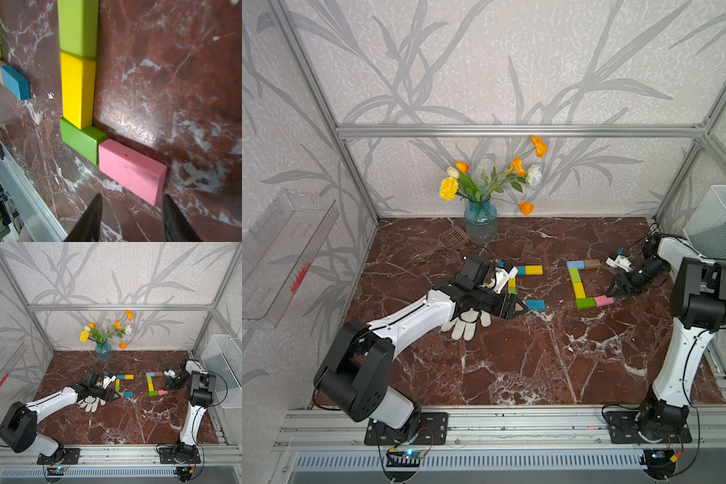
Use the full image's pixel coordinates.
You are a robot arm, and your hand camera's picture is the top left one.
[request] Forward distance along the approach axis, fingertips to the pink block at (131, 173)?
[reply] Along the tool axis, the pink block at (131, 173) sits beyond the tool tip by 1.8 centimeters.
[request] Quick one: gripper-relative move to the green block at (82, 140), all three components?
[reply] To touch the green block at (82, 140), the robot must shift its gripper 5.0 centimeters left, 1.1 centimeters up and 5.2 centimeters forward.
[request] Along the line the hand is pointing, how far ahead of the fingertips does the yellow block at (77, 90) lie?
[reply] Looking down the gripper's axis, the fingertips are behind the yellow block at (77, 90) by 5.5 centimeters.
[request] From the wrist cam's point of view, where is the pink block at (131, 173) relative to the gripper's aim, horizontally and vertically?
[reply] Getting the TCP in line with the pink block at (131, 173) takes 0.0 centimeters left and 0.4 centimeters up.
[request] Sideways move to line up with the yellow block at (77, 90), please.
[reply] The TCP must translate sideways to align with the yellow block at (77, 90), by 4.8 centimeters left.
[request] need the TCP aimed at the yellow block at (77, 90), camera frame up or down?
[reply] To be aimed dead at the yellow block at (77, 90), I should move in my camera view up.
